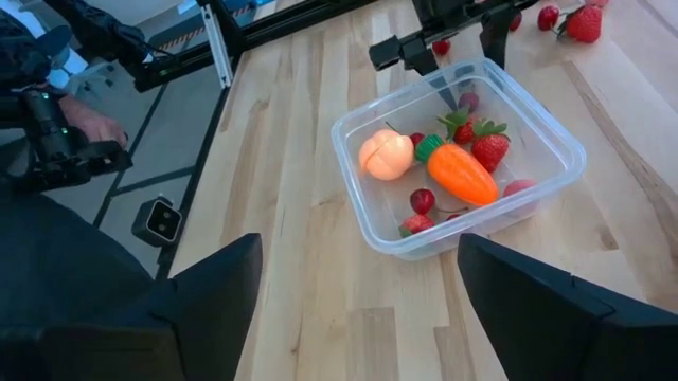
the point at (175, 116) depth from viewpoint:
263.0cm
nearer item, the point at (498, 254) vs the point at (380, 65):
The point at (498, 254)
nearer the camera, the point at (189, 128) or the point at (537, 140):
The point at (537, 140)
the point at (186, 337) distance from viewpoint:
6.0cm
